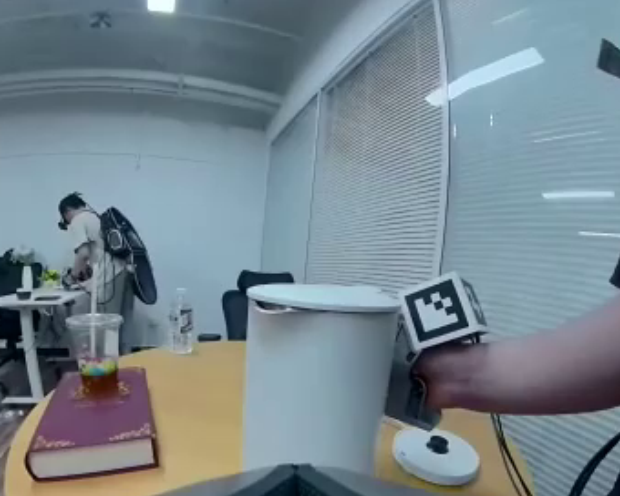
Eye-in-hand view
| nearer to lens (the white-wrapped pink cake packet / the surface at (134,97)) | not in view |
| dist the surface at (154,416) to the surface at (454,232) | 1.03 metres |
